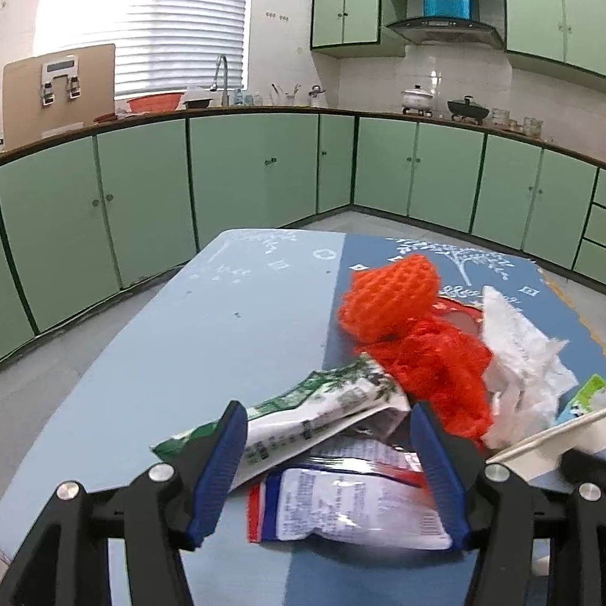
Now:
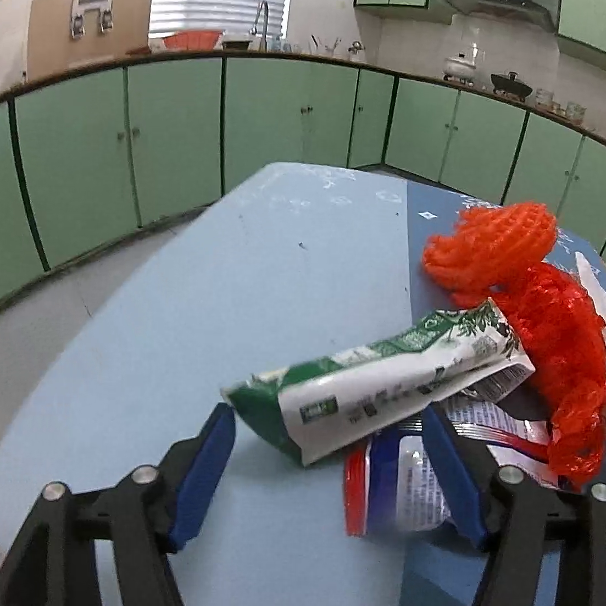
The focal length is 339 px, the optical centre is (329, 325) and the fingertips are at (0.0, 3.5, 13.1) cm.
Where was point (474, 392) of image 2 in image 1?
[365, 430]
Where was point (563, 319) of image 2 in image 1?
[436, 362]
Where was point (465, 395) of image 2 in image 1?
[353, 434]
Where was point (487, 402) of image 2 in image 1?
[369, 439]
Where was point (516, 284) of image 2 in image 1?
[402, 332]
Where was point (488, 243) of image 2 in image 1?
[366, 304]
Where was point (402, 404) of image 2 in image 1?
[289, 448]
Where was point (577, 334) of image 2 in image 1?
[449, 374]
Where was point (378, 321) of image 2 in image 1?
[289, 377]
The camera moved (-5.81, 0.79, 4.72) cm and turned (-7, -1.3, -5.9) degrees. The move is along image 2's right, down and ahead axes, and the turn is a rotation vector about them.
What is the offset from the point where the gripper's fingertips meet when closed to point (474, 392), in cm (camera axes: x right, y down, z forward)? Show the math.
Same point in image 1: (365, 430)
Lens distortion: too large to triangulate
Depth by eye: about 15.6 cm
Right of the camera: about 7.2 cm
Down from the camera: about 3.3 cm
From the fingertips = (right, down, depth) - fingertips = (7.2, 3.3, 15.6) - (0.0, 3.5, 13.1) = (7.2, -0.2, 2.5) cm
If I closed now, would that point be between the fingertips? no
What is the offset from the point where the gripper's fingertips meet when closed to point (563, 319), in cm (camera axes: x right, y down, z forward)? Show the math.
Same point in image 1: (436, 362)
Lens distortion: too large to triangulate
Depth by eye: about 14.2 cm
Right of the camera: about 11.9 cm
Down from the camera: about -0.3 cm
From the fingertips = (right, down, depth) - fingertips = (11.9, -0.3, 14.2) - (0.0, 3.5, 13.1) = (11.9, -3.8, 1.1) cm
If I closed now, would that point be between the fingertips? no
